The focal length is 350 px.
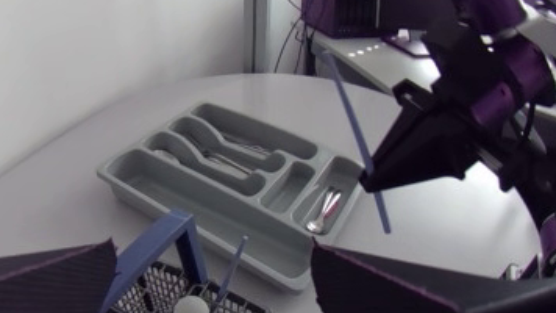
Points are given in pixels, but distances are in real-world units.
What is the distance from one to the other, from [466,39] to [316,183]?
359mm

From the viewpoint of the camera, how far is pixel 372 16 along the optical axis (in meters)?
1.33

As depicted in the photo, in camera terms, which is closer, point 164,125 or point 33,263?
point 33,263

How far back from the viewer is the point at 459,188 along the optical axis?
2.043ft

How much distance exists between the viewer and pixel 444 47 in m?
0.23

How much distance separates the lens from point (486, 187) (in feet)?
2.07

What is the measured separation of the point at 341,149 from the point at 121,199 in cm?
42.3

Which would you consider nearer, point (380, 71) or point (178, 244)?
point (178, 244)

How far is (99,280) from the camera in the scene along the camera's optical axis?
0.273ft

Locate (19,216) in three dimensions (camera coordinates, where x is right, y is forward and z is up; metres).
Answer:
(-0.423, 0.466, -0.101)

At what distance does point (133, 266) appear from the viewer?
0.19 meters

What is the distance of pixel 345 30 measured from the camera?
1.32 metres

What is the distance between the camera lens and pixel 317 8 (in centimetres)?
132.1

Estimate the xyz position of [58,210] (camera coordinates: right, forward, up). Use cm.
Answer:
(-35.4, 49.3, -8.9)

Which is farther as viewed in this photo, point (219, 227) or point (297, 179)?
point (297, 179)

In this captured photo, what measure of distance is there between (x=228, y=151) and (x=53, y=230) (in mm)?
331

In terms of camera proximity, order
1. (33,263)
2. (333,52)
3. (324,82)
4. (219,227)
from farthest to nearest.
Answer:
(333,52) > (324,82) > (219,227) > (33,263)

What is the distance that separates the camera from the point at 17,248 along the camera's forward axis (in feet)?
1.36

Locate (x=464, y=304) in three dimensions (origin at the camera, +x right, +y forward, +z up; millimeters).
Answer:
(30, 47, -23)

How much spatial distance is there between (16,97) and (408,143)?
0.68 metres

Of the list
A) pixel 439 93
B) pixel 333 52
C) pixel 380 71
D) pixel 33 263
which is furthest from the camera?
pixel 333 52

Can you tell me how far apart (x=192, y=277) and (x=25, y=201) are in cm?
42.5

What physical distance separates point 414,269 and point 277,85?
2.899 ft
